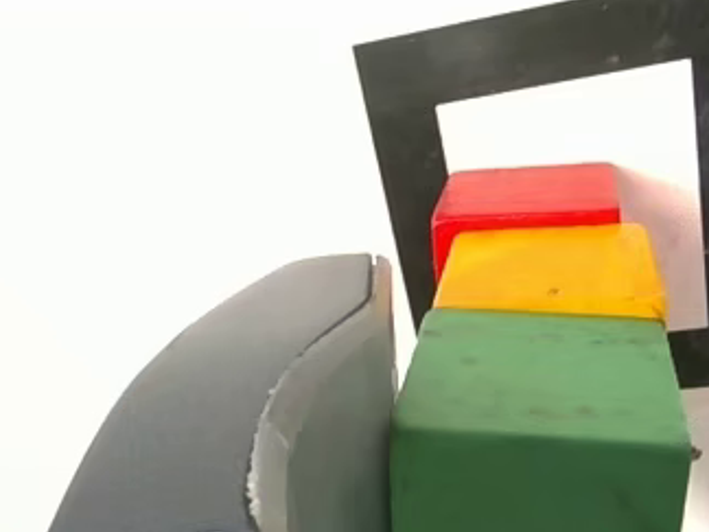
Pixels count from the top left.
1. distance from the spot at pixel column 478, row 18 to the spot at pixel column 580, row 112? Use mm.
About 34 mm, straight-line.
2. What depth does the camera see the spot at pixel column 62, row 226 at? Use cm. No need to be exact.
The spot at pixel column 62, row 226 sits about 26 cm away.
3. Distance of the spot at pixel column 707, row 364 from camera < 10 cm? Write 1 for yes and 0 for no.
0
